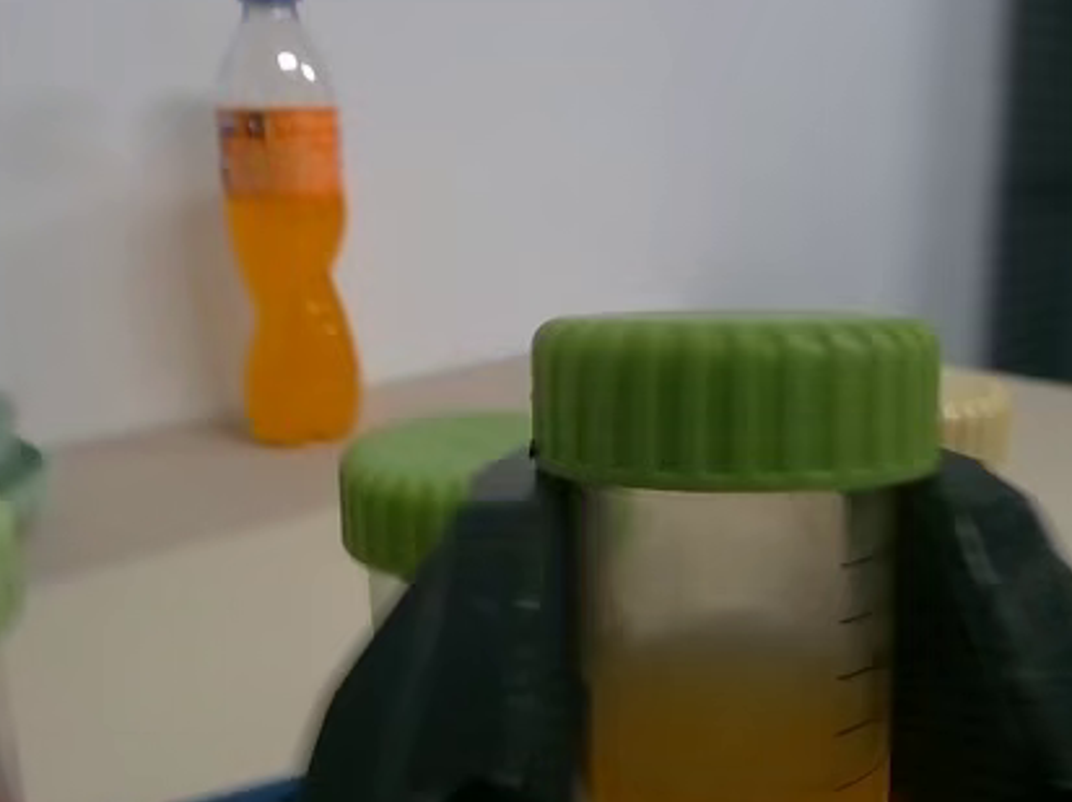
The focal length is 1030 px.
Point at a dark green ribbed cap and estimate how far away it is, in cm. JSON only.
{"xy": [746, 403], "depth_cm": 7.7}
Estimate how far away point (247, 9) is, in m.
0.519
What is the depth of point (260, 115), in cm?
50.8
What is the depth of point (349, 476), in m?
0.138
